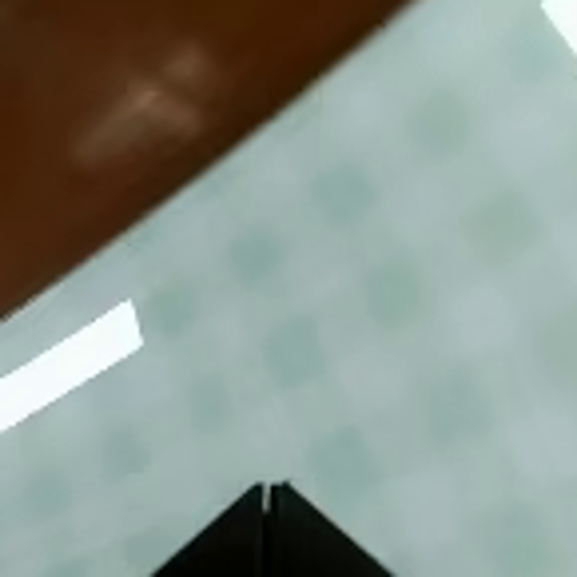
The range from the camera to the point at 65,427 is 66.6 cm.
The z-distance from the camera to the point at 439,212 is 56.2 cm.
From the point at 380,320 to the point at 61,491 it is 26.9 cm.
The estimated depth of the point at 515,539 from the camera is 48.6 cm.
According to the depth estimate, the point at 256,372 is 59.8 cm from the camera.
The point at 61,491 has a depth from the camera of 65.0 cm.
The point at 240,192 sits 64.7 cm from the camera.
